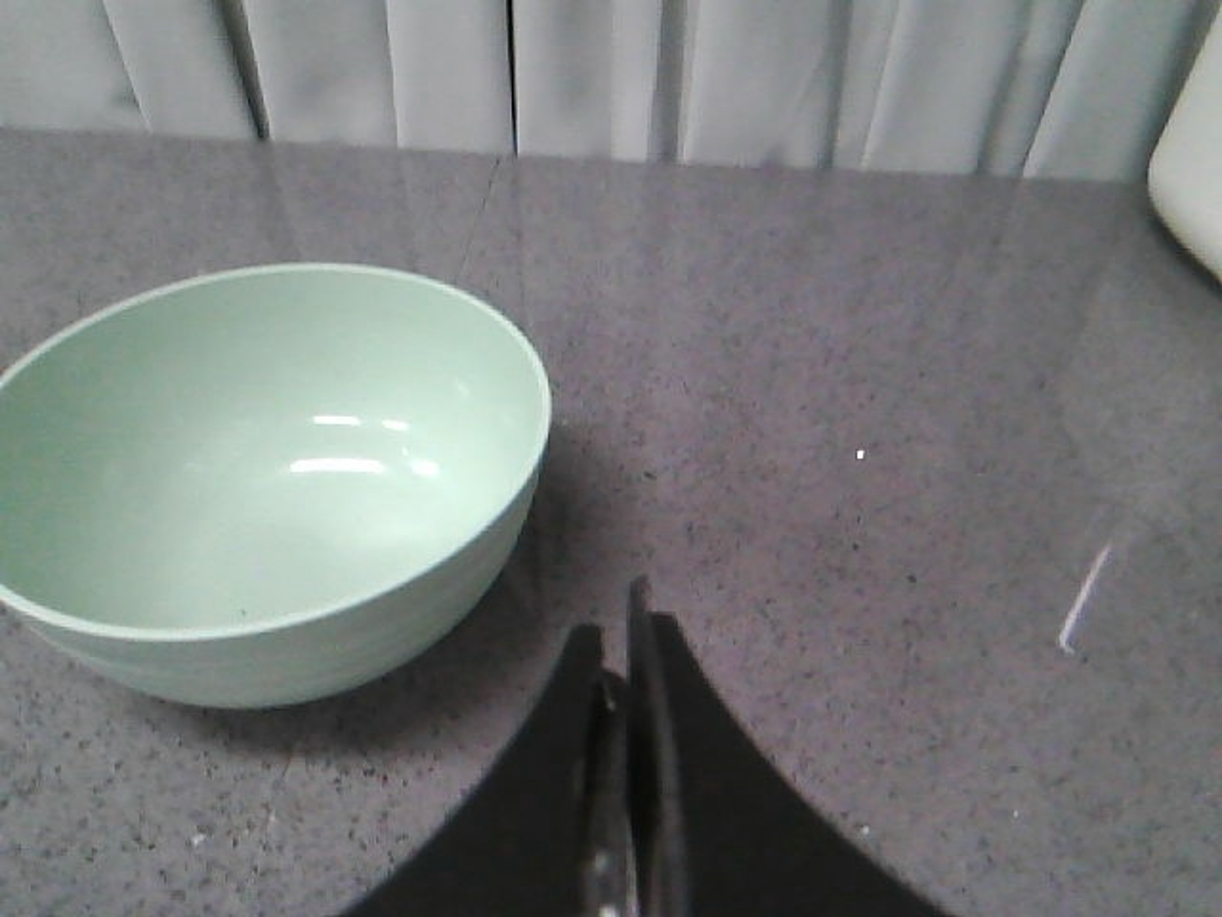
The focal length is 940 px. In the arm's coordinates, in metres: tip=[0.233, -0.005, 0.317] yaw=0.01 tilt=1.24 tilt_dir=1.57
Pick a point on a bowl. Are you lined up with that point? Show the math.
Bowl: at (270, 469)
Spot straight below the gripper: below the picture
Offset right in the picture: about -0.150 m
Offset up in the picture: about 0.241 m
Picture right, in the arm's axes = (cos(yaw), sin(yaw)) = (cos(0.01), sin(0.01)) = (1.000, 0.010)
Picture up, in the arm's axes = (-sin(yaw), cos(yaw)) = (-0.010, 1.000)
Move = offset right * picture right + offset up * picture up = -0.150 * (1.000, 0.010) + 0.241 * (-0.010, 1.000) = (-0.152, 0.239) m
Goal = tip + move = (0.233, -0.005) + (-0.152, 0.239) = (0.081, 0.234) m
Distance to move = sqrt((-0.152)^2 + 0.239^2) = 0.283 m
Lined up (within 0.02 m)? 0.283 >= 0.02, so no
